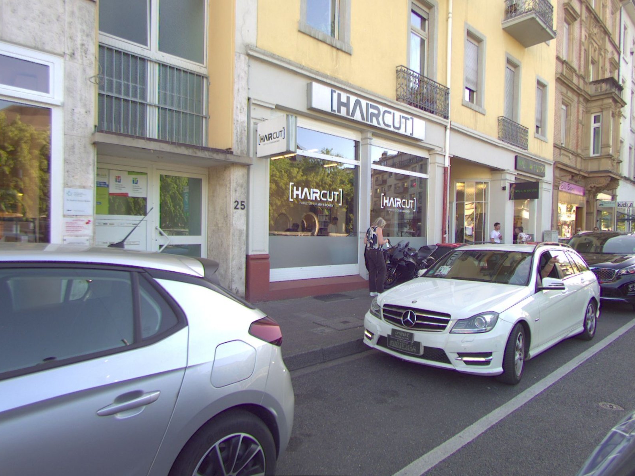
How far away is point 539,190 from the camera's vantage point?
1703 centimetres

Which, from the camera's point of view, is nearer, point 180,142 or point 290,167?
point 180,142

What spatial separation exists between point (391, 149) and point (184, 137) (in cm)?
664

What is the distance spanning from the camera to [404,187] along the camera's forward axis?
551 inches

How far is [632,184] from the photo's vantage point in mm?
27893

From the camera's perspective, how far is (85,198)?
5.36m

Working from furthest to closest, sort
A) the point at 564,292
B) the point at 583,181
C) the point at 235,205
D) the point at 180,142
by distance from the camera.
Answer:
the point at 583,181 → the point at 235,205 → the point at 180,142 → the point at 564,292

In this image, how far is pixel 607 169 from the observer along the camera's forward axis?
20.0m

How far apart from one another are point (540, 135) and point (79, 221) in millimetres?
16991

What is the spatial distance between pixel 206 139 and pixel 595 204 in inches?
895

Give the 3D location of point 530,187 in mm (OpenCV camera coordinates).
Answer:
(7610, -1728, 14232)

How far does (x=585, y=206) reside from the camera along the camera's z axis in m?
20.7

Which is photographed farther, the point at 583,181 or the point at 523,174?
the point at 583,181

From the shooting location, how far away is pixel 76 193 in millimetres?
5293

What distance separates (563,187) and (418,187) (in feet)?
34.8

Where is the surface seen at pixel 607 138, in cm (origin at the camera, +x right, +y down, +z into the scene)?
(1457, -483, 2017)

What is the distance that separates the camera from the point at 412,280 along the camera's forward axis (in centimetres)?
531

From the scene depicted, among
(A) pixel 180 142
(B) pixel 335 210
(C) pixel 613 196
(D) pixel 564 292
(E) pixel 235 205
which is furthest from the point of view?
(C) pixel 613 196

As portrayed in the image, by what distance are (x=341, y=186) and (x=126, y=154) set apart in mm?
4847

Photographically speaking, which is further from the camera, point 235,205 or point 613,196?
point 613,196

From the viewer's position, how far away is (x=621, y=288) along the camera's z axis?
319 inches

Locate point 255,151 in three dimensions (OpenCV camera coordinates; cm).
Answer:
(-114, -153, 722)

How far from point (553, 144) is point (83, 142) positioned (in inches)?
725
